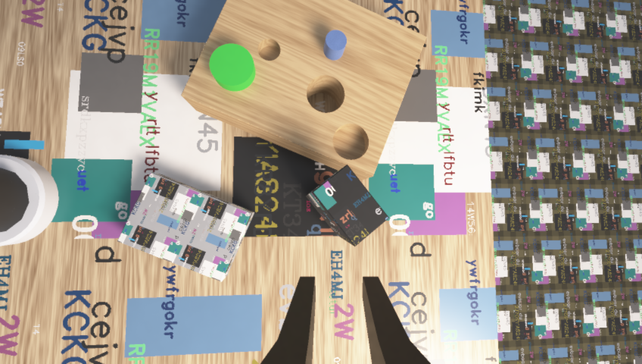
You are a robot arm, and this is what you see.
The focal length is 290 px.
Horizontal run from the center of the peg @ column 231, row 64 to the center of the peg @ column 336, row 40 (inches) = 4.0
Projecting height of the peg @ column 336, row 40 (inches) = 0.8
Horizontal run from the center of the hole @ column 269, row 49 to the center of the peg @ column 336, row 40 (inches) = 2.6
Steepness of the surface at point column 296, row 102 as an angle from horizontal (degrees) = 0
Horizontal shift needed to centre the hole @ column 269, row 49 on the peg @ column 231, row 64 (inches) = 1.6
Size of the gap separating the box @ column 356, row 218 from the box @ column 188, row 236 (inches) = 2.3
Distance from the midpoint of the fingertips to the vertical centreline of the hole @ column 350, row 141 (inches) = 4.1
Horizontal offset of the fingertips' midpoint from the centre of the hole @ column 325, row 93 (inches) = 5.7
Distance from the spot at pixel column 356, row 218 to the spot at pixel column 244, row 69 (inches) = 6.8
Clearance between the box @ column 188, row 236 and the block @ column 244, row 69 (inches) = 3.1
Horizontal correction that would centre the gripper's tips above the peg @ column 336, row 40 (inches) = 7.6
